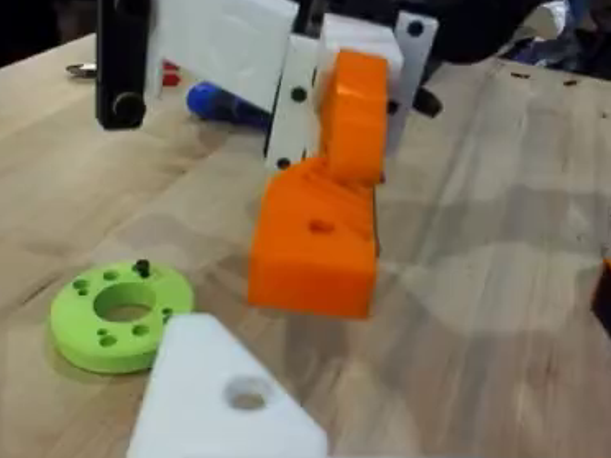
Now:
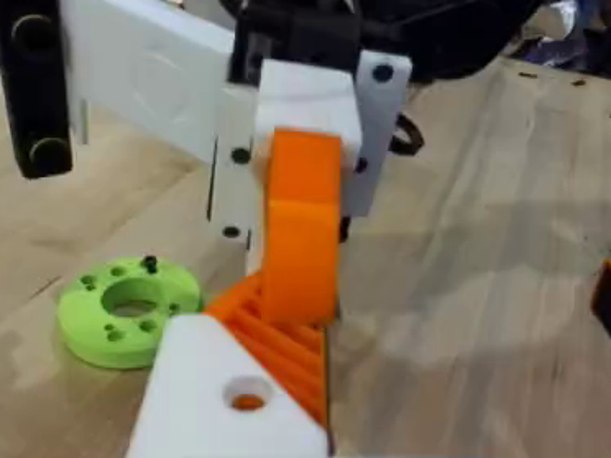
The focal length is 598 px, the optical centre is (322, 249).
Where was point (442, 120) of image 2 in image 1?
[435, 121]
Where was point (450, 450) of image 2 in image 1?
[446, 450]
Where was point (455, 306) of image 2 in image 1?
[450, 306]
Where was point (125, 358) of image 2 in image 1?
[118, 363]
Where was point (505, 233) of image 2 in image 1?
[498, 233]
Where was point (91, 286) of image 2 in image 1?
[83, 291]
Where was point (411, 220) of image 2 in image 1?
[405, 221]
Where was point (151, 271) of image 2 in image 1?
[144, 275]
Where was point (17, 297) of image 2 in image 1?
[9, 302]
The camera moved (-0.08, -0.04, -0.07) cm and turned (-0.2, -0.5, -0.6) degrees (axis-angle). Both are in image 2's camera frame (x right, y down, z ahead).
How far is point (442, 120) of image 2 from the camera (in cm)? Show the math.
In image 1: (435, 121)
Lens distortion: small
Without the rotation = (435, 121) rotated by (0.2, 0.5, 0.6) degrees = (442, 120)
Parallax in x = 442 − 442 = 0 px, too small to triangulate
Depth ≈ 70.0 cm
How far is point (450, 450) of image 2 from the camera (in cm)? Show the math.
In image 1: (446, 450)
Lens distortion: small
Without the rotation = (446, 450) rotated by (0.2, 0.5, 0.6) degrees = (449, 449)
Parallax in x = 449 − 450 = -1 px, too small to triangulate
Depth ≈ 33.5 cm
